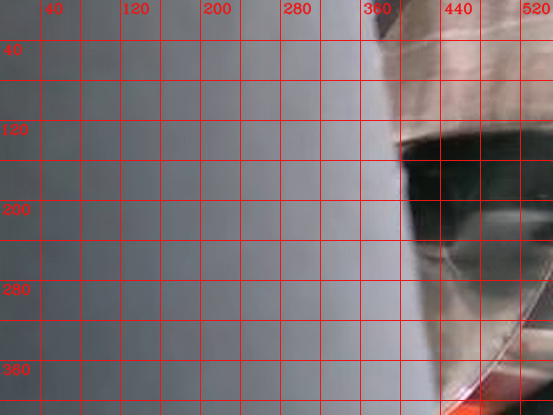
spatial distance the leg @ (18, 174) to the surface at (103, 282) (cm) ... 0.8
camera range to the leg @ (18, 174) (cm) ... 4.5
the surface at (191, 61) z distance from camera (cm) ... 5.1
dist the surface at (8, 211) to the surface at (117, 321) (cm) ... 0.9
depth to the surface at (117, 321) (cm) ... 4.4
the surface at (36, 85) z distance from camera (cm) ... 4.7
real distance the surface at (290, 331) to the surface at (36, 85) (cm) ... 2.1
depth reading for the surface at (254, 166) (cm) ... 5.1
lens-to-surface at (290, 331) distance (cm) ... 4.9
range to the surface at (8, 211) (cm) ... 4.4
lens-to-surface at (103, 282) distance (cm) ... 4.4
